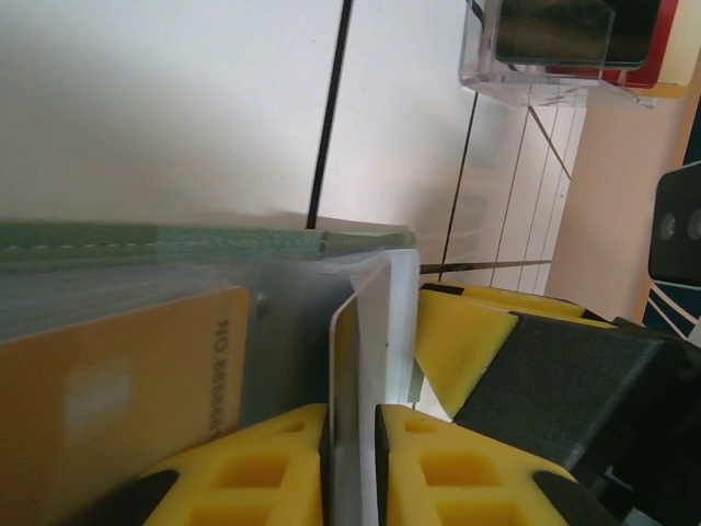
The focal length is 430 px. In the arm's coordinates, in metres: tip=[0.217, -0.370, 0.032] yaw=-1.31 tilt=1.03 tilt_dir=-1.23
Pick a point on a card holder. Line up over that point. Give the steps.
Card holder: pixel (219, 237)
Spot straight below the gripper: (349, 421)
Error right in the image ≈ -0.011 m
Error up in the image ≈ 0.042 m
Image right, in the arm's axes = (cos(yaw), sin(yaw)) = (cos(-1.31), sin(-1.31)) = (0.258, -0.966)
Image up, in the arm's axes = (-sin(yaw), cos(yaw)) = (0.966, 0.258)
Move = error right × image right + error up × image up = -0.011 × (0.258, -0.966) + 0.042 × (0.966, 0.258) = (0.038, 0.021) m
Goal = tip + move = (0.217, -0.370) + (0.038, 0.021) = (0.255, -0.349) m
Distance to move = √(0.038² + 0.021²) = 0.043 m
Lined up before the move (within 0.02 m)? 0.043 ≥ 0.02, so no
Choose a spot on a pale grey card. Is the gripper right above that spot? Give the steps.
Pale grey card: pixel (354, 351)
Spot straight below the gripper: (349, 421)
Error right in the image ≈ 0.010 m
Error up in the image ≈ 0.011 m
Image right, in the arm's axes = (cos(yaw), sin(yaw)) = (cos(-1.31), sin(-1.31)) = (0.258, -0.966)
Image up, in the arm's axes = (-sin(yaw), cos(yaw)) = (0.966, 0.258)
Move = error right × image right + error up × image up = 0.010 × (0.258, -0.966) + 0.011 × (0.966, 0.258) = (0.013, -0.007) m
Goal = tip + move = (0.217, -0.370) + (0.013, -0.007) = (0.230, -0.377) m
Distance to move = √(0.013² + (-0.007)²) = 0.015 m
Lined up (within 0.02 m)? 0.015 < 0.02, so yes
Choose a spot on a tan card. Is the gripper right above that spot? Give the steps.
Tan card: pixel (121, 406)
Spot straight below the gripper: (349, 421)
Error right in the image ≈ -0.040 m
Error up in the image ≈ 0.028 m
Image right, in the arm's axes = (cos(yaw), sin(yaw)) = (cos(-1.31), sin(-1.31)) = (0.258, -0.966)
Image up, in the arm's axes = (-sin(yaw), cos(yaw)) = (0.966, 0.258)
Move = error right × image right + error up × image up = -0.040 × (0.258, -0.966) + 0.028 × (0.966, 0.258) = (0.017, 0.046) m
Goal = tip + move = (0.217, -0.370) + (0.017, 0.046) = (0.234, -0.324) m
Distance to move = √(0.017² + 0.046²) = 0.049 m
Lined up (within 0.02 m)? 0.049 ≥ 0.02, so no
